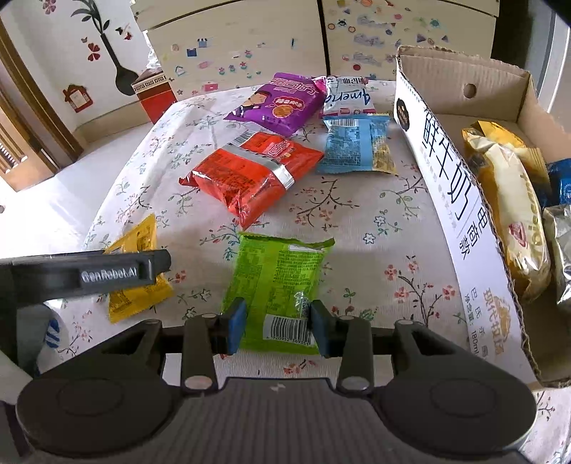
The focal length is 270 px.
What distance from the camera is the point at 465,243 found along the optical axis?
0.14 meters

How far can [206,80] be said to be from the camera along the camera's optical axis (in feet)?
1.19

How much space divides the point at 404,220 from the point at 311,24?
294 millimetres

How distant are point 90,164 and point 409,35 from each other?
1.25 metres

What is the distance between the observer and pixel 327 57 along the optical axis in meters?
0.31

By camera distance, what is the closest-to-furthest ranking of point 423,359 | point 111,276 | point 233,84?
point 423,359
point 111,276
point 233,84

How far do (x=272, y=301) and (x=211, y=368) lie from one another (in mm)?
86

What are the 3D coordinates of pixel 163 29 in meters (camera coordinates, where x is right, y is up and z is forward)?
(-0.174, 0.325, 0.274)

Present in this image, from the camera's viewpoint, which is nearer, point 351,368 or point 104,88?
point 351,368

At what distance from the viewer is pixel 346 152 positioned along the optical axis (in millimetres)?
214

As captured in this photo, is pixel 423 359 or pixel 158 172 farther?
pixel 158 172

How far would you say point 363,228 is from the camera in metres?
0.19

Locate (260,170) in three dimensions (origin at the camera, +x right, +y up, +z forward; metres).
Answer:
(-0.014, 0.058, 0.203)

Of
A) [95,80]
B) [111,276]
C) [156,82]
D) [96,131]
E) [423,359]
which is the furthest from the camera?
[96,131]

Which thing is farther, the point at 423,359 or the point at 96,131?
the point at 96,131

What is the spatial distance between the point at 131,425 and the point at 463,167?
18.4 cm

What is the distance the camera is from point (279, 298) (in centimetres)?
14.7

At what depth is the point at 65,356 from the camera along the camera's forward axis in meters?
0.18

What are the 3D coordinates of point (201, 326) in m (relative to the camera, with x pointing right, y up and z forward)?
(-0.027, -0.029, 0.087)

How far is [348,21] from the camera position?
25.2 cm

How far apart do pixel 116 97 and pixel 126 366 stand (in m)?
1.24

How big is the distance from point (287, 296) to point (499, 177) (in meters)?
0.16

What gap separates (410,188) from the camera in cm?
20.1
